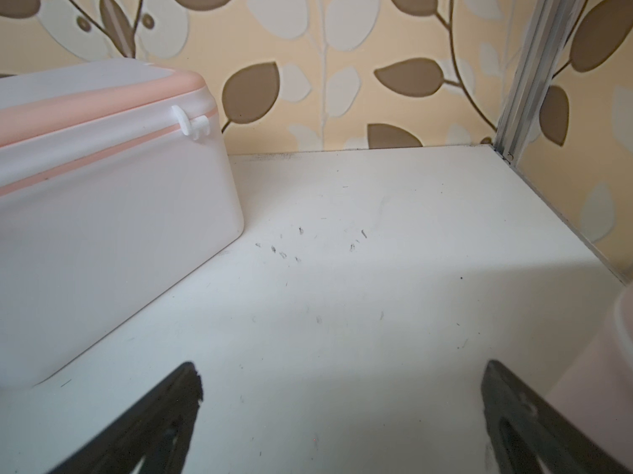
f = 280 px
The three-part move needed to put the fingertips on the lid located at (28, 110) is 7.1 inches to the left, 2.6 inches up and 4.3 inches forward.
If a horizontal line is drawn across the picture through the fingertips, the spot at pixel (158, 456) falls below it.
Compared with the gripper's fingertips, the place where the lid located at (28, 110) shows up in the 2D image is higher.
